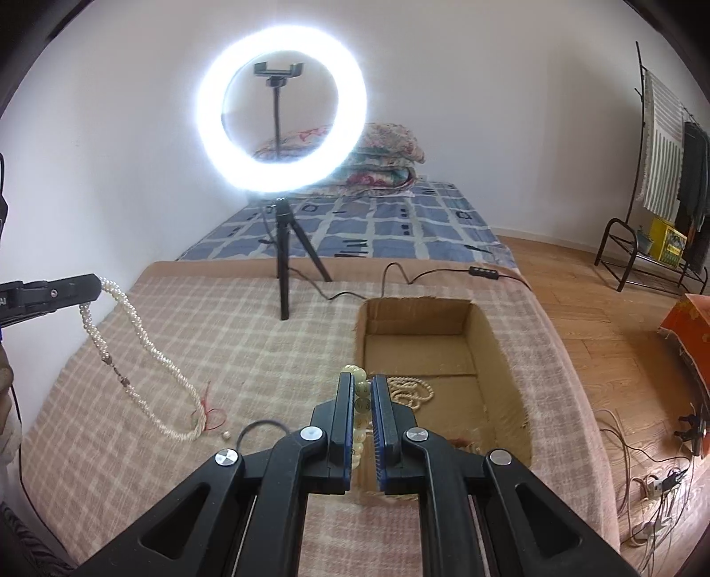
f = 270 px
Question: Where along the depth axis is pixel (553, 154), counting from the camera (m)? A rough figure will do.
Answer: 1.16 metres

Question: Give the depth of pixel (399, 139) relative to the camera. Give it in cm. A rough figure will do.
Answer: 90 centimetres

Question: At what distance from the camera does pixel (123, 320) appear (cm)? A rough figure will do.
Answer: 45 centimetres

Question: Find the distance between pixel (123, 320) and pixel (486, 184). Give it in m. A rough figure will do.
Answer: 1.80 metres

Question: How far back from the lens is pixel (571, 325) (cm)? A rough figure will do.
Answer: 88 centimetres

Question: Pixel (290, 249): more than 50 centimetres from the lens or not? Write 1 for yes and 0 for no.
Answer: 1

